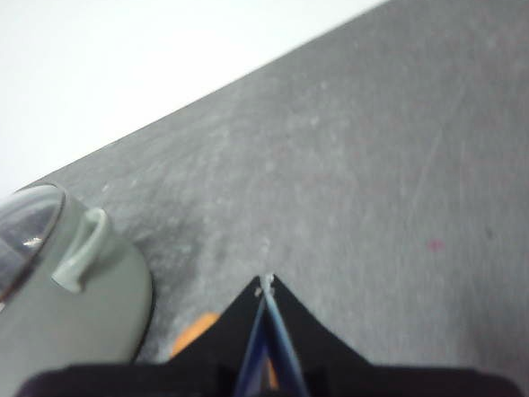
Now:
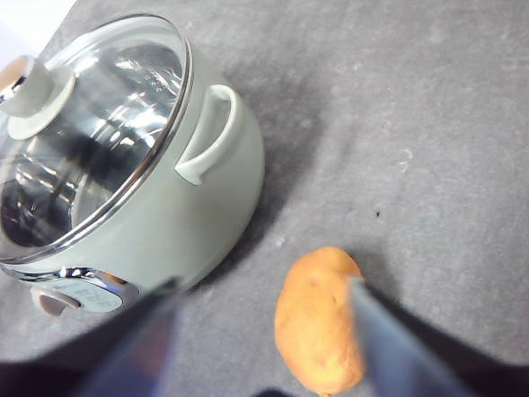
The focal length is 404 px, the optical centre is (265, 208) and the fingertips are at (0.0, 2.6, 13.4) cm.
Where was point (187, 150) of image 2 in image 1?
[63, 262]
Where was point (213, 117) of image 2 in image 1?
[87, 234]
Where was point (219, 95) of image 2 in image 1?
[92, 218]
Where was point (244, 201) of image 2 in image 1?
[133, 319]
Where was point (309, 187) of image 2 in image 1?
[194, 293]
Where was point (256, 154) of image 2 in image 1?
[140, 274]
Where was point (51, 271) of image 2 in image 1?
out of view
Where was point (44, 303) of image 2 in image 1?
out of view
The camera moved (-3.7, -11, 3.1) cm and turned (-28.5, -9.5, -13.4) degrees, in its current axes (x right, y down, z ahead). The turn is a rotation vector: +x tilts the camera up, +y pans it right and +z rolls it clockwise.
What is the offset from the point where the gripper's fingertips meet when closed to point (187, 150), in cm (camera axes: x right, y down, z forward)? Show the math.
In image 1: (63, 262)
Lens distortion: small
With the camera's turn undone = (63, 262) rotated by (28.5, 9.5, 13.4) degrees = (145, 15)
Disparity in y = 15 - 150 = -135 px
Pixels from centre = 15 - 208 = -193 px
Depth = (focal length · move down - pixels from centre · move ahead) / disparity = (404 · (-11) - (-193) · 3.1) / (-135) = (-4444 - (-598.3)) / (-135) = -3845.7 / (-135) = 28.5 cm
Right of the camera = (x - centre x) · depth / focal length = (187 - 265) · 28.5 / 404 = -5.5 cm
Down from the camera = (y - centre y) · depth / focal length = (150 - 208) · 28.5 / 404 = -4.1 cm
Offset = (right, down, depth) - fingertips = (-5.5, -4.1, 28.5) - (0.0, 2.6, 13.4) = (-5.5, -6.7, 15.1) cm
Is that point where the fingertips would close? no
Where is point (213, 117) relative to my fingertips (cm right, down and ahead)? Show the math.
In image 1: (87, 234)
Lens distortion: small
With the camera's turn undone = (87, 234) rotated by (28.5, 9.5, 13.4) degrees = (170, -12)
Disparity in y = -12 - 117 = -129 px
Pixels from centre = -12 - 208 = -220 px
Depth = (focal length · move down - pixels from centre · move ahead) / disparity = (404 · (-11) - (-220) · 3.1) / (-129) = (-4444 - (-682)) / (-129) = -3762 / (-129) = 29.2 cm
Right of the camera = (x - centre x) · depth / focal length = (213 - 265) · 29.2 / 404 = -3.8 cm
Down from the camera = (y - centre y) · depth / focal length = (117 - 208) · 29.2 / 404 = -6.6 cm
Offset = (right, down, depth) - fingertips = (-3.8, -6.6, 29.2) - (0.0, 2.6, 13.4) = (-3.8, -9.2, 15.8) cm
Is that point where the fingertips would close? no
